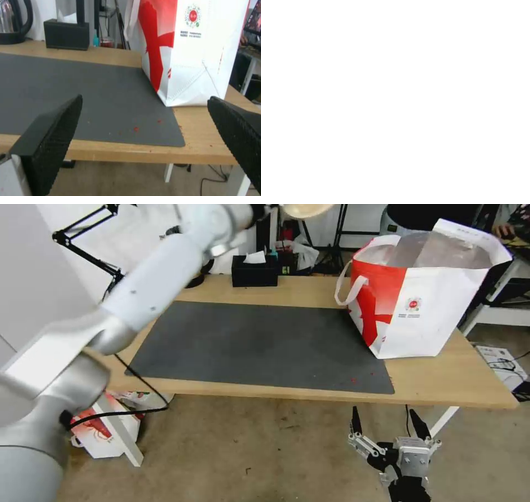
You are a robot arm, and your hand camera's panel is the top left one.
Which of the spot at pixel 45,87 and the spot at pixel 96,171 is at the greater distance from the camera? the spot at pixel 96,171
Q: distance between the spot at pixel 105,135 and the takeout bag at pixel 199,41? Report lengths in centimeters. 30.1 centimetres
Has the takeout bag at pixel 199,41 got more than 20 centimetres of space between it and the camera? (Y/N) Y
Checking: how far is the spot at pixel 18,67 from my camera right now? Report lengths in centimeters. 53.7 centimetres
